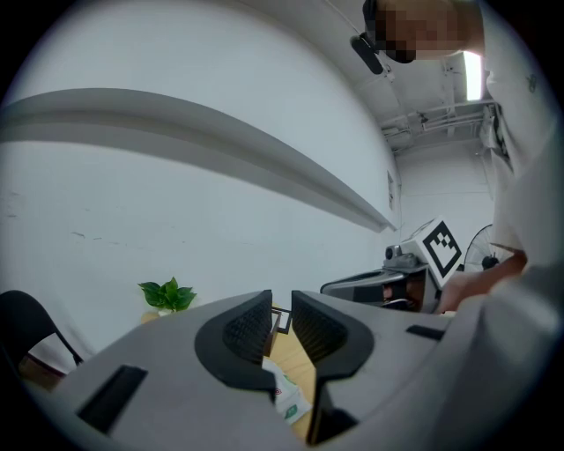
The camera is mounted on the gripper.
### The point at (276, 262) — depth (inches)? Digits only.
27.6

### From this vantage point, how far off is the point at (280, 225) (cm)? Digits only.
71.3

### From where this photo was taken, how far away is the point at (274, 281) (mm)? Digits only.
697

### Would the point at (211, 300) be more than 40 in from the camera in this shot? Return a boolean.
False

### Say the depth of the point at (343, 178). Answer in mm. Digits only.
783

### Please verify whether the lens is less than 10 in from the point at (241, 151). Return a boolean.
False

